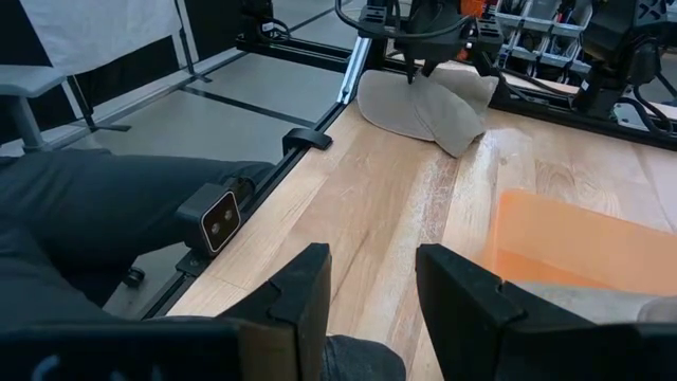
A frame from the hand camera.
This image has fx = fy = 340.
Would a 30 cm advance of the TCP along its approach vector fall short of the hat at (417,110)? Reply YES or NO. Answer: YES
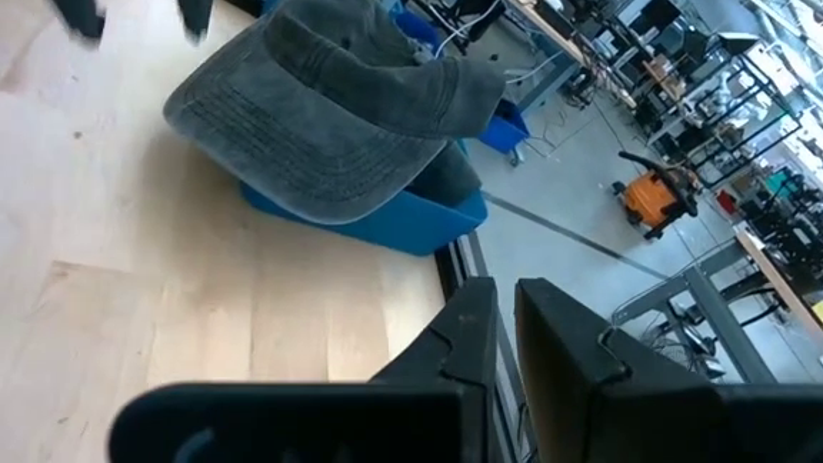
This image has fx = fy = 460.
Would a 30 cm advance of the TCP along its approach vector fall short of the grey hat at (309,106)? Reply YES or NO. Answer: NO
